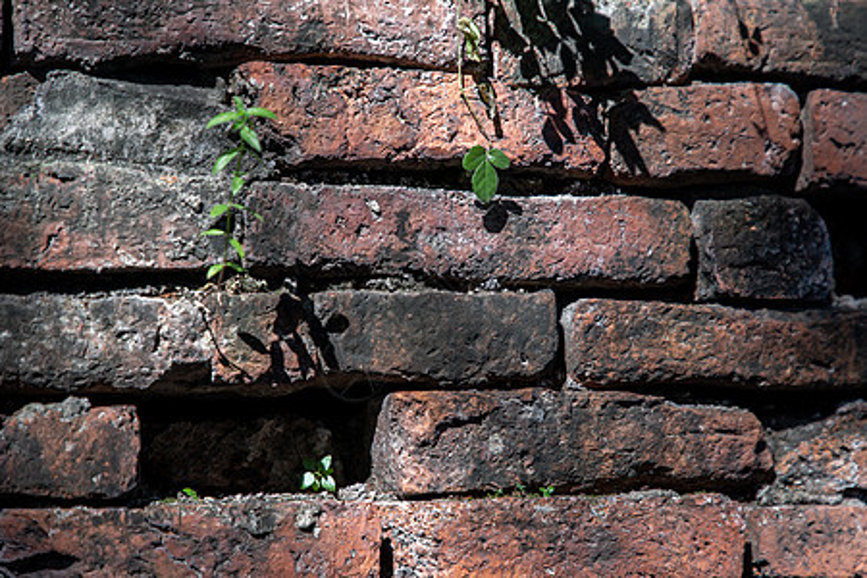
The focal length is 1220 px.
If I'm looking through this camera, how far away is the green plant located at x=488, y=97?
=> about 0.63 metres
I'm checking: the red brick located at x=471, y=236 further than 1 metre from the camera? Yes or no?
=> no
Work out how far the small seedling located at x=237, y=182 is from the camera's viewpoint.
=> about 0.59 metres
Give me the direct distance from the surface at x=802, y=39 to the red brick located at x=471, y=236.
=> about 0.22 metres
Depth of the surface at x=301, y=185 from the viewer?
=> about 0.61 metres
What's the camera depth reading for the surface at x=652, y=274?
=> about 0.65 metres
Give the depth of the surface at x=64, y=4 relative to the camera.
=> about 0.60 metres
